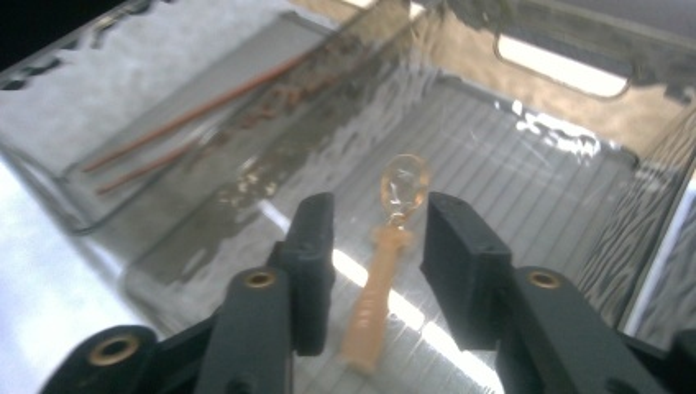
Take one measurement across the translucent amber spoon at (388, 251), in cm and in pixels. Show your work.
Physical span ≈ 14.1 cm
Edge pixels: (360, 371), (411, 155)
Span in the image = √((411 - 360)² + (371 - 155)²) = 222 px
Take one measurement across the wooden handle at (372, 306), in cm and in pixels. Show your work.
Physical span ≈ 7.9 cm
Edge pixels: (356, 366), (394, 227)
Span in the image = √((394 - 356)² + (366 - 227)²) = 144 px
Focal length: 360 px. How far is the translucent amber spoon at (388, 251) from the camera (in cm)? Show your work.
Depth = focal length · physical span / span in the image = 360 · 14.1 / 222 = 22.9 cm
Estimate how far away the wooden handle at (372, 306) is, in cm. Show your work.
Depth = focal length · physical span / span in the image = 360 · 7.9 / 144 = 19.8 cm
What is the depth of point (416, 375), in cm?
17.9
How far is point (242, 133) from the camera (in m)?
0.189
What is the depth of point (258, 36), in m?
0.347
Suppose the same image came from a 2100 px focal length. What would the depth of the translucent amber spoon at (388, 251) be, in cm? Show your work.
Depth = focal length · physical span / span in the image = 2100 · 14.1 / 222 = 133.4 cm
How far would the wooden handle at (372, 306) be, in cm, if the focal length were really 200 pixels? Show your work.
Depth = focal length · physical span / span in the image = 200 · 7.9 / 144 = 11.0 cm
